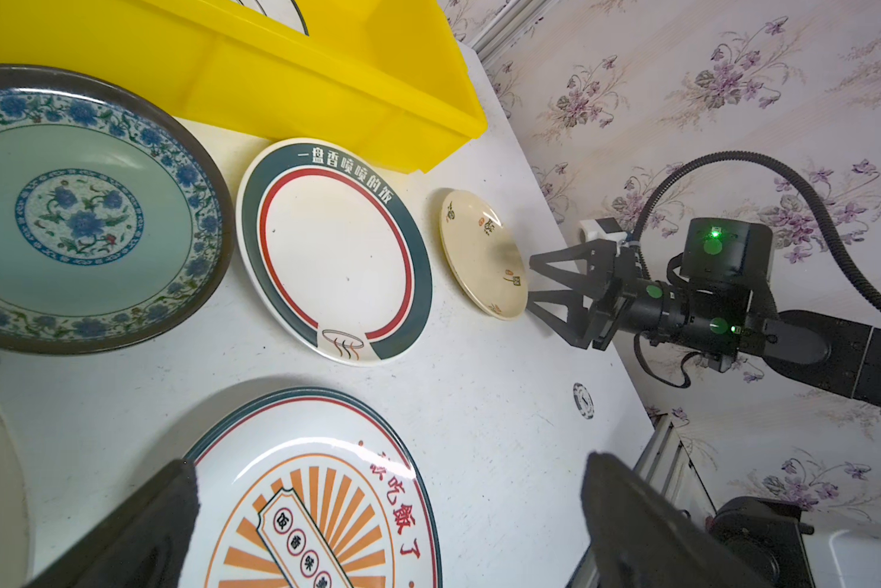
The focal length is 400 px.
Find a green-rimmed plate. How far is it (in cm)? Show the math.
Location: (336, 259)
Endpoints: (267, 149), (400, 354)
Size in the image = √((400 - 267)² + (354 - 149)²) = 244 px
Physical size ≈ 17.4 cm
Distance from the camera = focal length × physical size / size in the image = 400 × 17.4 / 244 = 28.5 cm
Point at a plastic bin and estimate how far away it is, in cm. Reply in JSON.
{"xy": [67, 2], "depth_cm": 18.7}
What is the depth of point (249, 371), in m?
0.24
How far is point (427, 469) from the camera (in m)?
0.30
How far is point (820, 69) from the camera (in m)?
0.55
